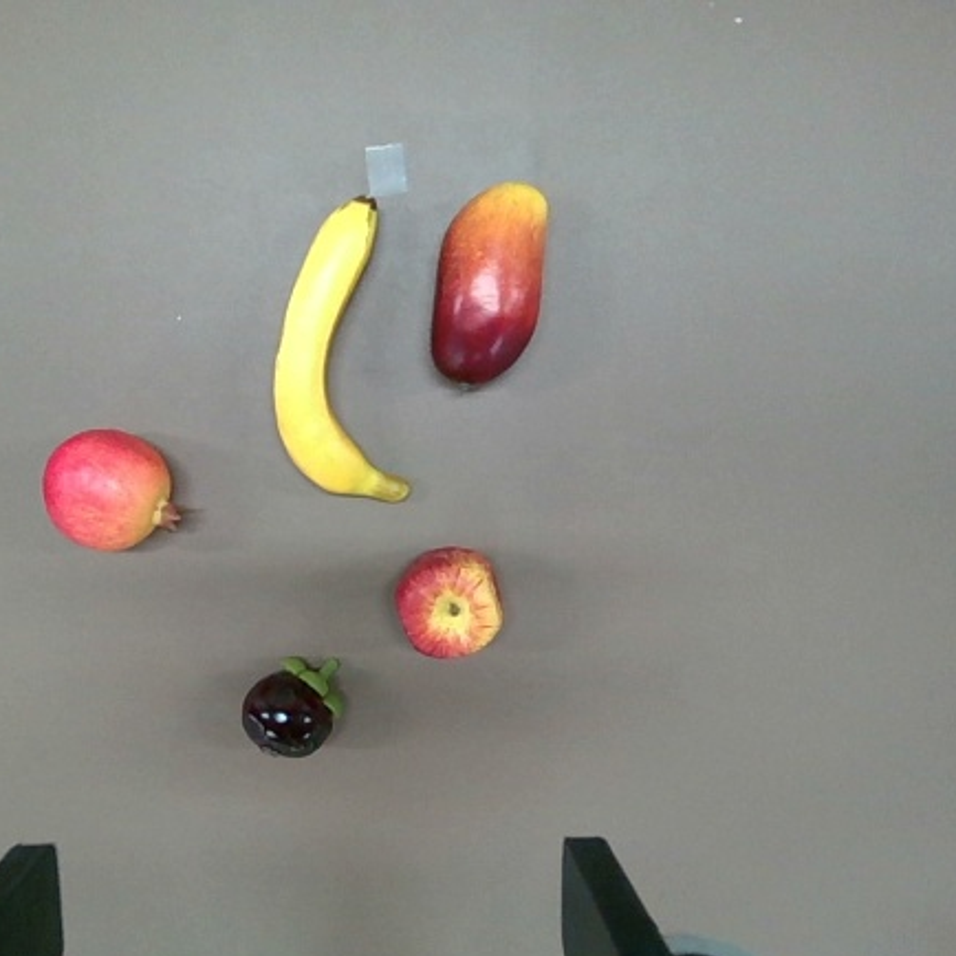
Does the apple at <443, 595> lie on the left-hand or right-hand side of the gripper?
right

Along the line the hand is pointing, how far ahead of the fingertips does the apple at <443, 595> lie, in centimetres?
~36.5 cm

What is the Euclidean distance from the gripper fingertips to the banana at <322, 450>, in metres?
~0.394 m

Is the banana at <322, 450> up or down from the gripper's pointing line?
up

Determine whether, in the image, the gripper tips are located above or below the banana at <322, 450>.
below

